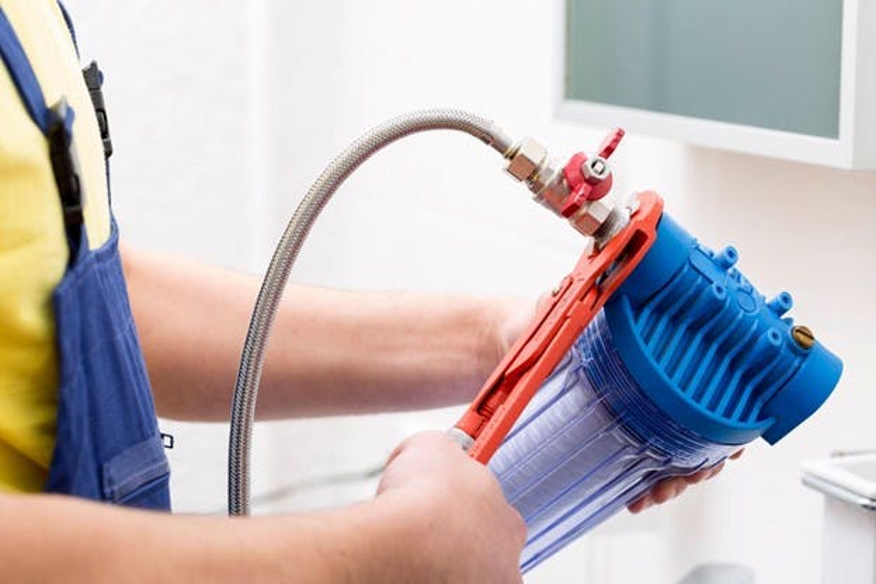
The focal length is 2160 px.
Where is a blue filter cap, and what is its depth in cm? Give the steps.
Pixel: (715, 346)
Opposite edges: (633, 273), (805, 419)
Size in the image = sqrt((805 - 633)^2 + (419 - 273)^2) = 226 px
Actual size ≈ 15.2 cm
Distance from the camera = focal length * actual size / size in the image = 2160 * 15.2 / 226 = 145.3 cm
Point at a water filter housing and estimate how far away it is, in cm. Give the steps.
Pixel: (659, 390)
Opposite edges: (513, 503), (785, 292)
Size in the image = sqrt((785 - 513)^2 + (503 - 292)^2) = 344 px
Actual size ≈ 23.3 cm
Distance from the camera = focal length * actual size / size in the image = 2160 * 23.3 / 344 = 146.3 cm
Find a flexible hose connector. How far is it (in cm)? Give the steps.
Pixel: (288, 259)
Opposite edges: (229, 514), (414, 113)
Size in the image = sqrt((414 - 229)^2 + (514 - 113)^2) = 442 px
Actual size ≈ 29.5 cm
Distance from the camera = focal length * actual size / size in the image = 2160 * 29.5 / 442 = 144.2 cm
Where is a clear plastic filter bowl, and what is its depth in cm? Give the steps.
Pixel: (590, 448)
Opposite edges: (522, 569), (640, 389)
Size in the image = sqrt((640 - 522)^2 + (569 - 389)^2) = 215 px
Actual size ≈ 15.1 cm
Distance from the camera = focal length * actual size / size in the image = 2160 * 15.1 / 215 = 151.7 cm
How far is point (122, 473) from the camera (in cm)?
145.7
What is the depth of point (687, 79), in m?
1.800
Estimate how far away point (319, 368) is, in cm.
177.7
